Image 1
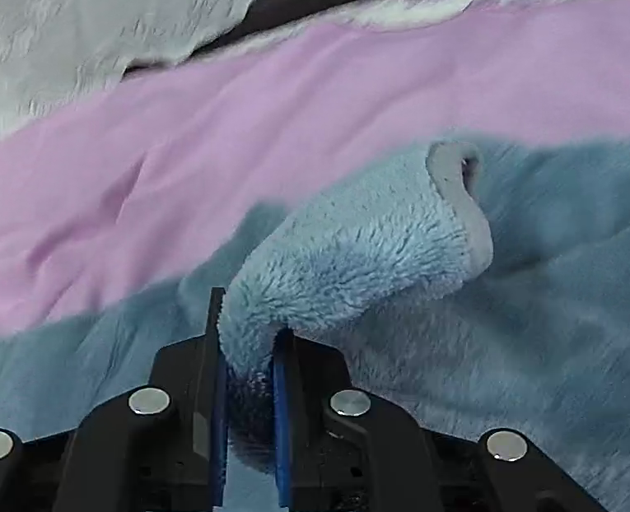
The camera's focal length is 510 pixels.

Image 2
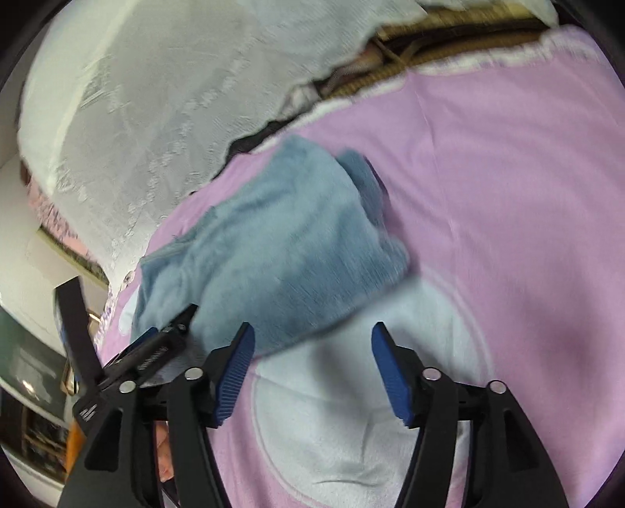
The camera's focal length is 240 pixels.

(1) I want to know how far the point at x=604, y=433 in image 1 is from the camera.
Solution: ~13.2 cm.
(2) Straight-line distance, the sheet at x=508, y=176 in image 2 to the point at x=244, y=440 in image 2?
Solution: ~27.1 cm.
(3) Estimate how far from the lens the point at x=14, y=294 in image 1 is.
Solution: ~33.6 cm.
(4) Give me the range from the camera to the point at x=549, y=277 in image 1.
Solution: ~18.1 cm.
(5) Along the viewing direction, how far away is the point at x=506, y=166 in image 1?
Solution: ~21.7 cm.
